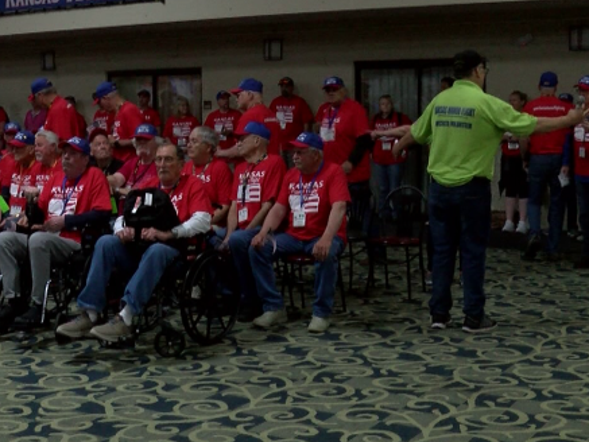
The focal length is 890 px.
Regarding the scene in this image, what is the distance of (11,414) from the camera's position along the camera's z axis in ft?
13.9

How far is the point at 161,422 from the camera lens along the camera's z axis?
4134 millimetres

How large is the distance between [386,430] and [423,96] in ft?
28.7

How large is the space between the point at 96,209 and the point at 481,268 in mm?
2555

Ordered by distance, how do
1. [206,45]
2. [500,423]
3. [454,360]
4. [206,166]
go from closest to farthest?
[500,423] → [454,360] → [206,166] → [206,45]

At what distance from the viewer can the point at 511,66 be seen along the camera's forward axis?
37.5 ft

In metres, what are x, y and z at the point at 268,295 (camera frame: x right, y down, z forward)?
(-0.18, 0.51, 6.16)

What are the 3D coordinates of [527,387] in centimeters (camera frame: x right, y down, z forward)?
(119, 85, 466)

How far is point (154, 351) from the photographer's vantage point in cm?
552

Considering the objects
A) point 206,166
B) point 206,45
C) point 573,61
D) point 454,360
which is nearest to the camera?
point 454,360

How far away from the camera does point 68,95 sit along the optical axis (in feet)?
48.5

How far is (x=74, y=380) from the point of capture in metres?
4.86

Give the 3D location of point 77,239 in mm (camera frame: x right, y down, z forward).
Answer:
(-1460, 122, 5939)

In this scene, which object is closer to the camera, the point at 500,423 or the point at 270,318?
the point at 500,423

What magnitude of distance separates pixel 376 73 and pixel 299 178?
21.7ft

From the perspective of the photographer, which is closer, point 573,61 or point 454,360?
point 454,360

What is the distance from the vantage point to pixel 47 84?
8.67 meters

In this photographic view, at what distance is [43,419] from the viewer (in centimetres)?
417

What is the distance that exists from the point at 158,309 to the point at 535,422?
2.36 m

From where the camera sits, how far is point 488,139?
576 centimetres

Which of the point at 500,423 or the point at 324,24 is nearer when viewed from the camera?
the point at 500,423

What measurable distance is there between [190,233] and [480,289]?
1.91 meters

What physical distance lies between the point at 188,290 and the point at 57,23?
29.8ft
